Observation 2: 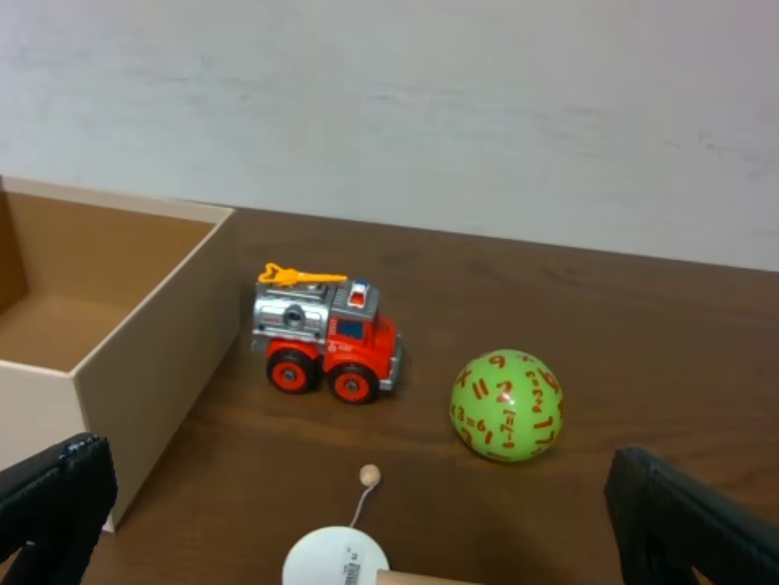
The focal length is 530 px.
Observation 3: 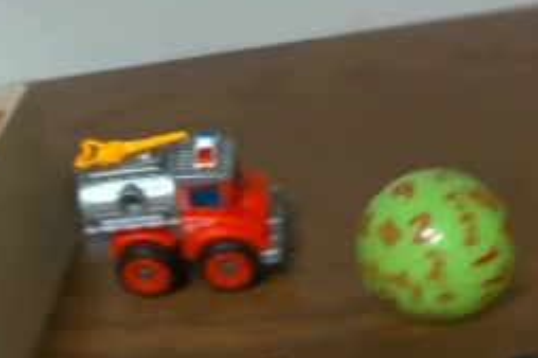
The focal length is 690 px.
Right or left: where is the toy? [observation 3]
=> left
